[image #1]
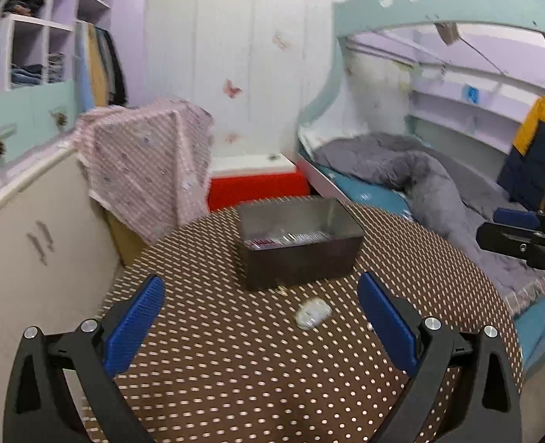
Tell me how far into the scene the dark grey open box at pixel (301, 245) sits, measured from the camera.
25.2 centimeters

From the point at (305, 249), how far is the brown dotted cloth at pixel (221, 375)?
15.5 centimeters

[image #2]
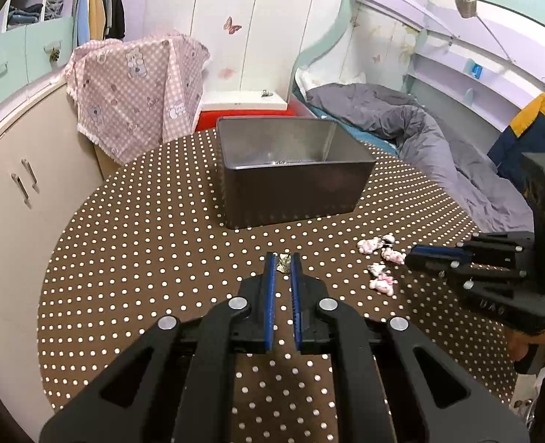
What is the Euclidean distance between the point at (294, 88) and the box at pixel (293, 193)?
158.5 centimeters

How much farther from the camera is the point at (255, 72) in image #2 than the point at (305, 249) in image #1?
112.9 centimeters

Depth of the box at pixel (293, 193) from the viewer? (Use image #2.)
19.4 centimeters

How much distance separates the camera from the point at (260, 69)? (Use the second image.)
137.9 centimeters

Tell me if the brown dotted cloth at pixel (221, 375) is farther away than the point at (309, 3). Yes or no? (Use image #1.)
no

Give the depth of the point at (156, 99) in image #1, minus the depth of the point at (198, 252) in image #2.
115.6 centimeters

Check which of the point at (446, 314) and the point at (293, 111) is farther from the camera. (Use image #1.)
the point at (293, 111)

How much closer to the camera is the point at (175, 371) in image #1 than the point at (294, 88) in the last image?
128.2 centimeters

